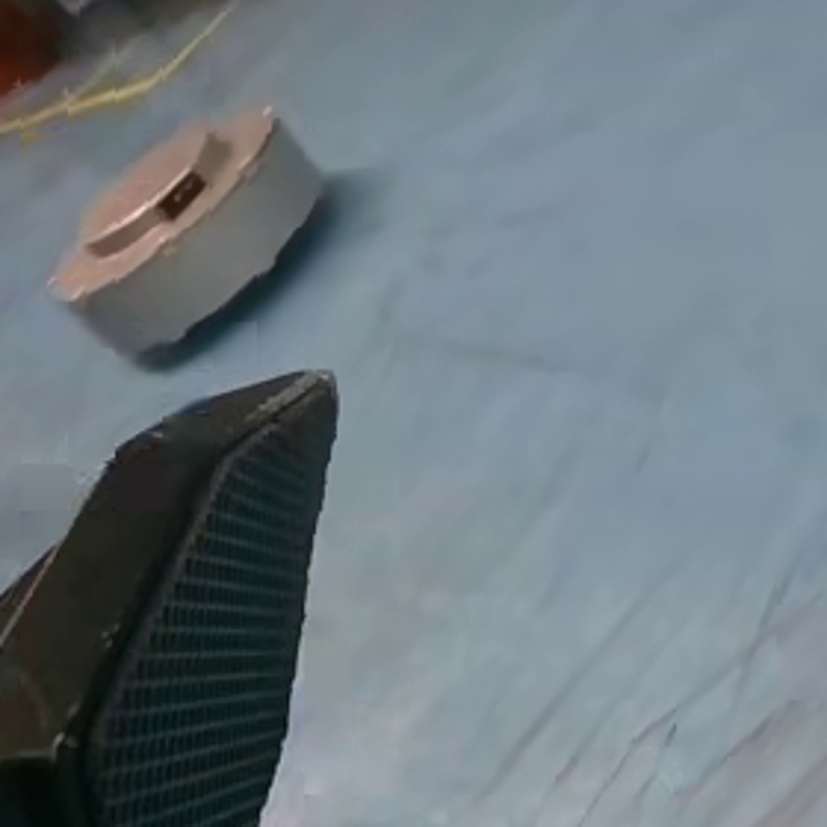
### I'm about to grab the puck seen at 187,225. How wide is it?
Something like 8.4 centimeters.

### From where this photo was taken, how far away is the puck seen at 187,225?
Its depth is about 33.8 centimeters.

